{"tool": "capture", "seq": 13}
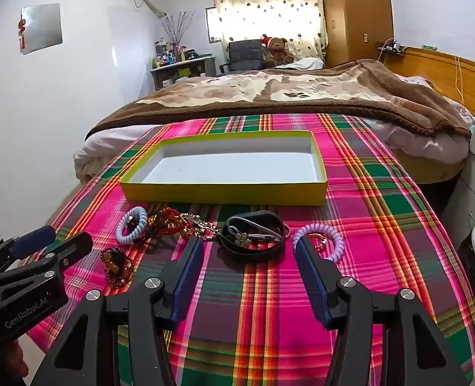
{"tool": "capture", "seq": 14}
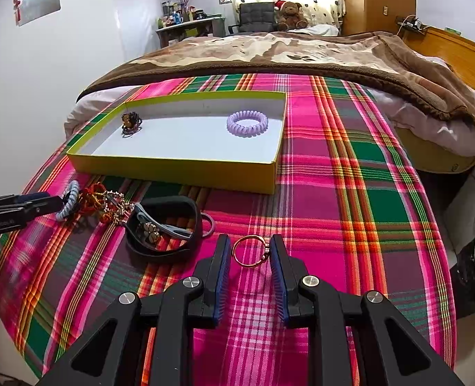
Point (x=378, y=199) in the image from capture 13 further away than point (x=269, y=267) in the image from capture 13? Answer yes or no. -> Yes.
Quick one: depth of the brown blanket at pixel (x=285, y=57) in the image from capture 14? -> 78.2 cm.
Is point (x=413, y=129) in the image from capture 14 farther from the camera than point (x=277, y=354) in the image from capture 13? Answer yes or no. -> Yes.
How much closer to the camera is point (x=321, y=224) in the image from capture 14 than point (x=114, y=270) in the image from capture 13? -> 2.6 cm.
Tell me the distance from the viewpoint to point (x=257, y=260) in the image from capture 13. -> 18.5 cm.
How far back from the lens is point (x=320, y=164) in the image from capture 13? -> 25.8 cm.
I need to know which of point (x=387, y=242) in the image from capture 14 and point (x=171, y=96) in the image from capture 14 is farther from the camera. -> Point (x=171, y=96) in the image from capture 14.
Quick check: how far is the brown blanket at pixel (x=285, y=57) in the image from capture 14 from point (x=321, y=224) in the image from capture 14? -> 89.4 cm.
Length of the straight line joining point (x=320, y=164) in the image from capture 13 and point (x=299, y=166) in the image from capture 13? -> 5.3 cm.
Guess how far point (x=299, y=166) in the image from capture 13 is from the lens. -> 30.9 cm.
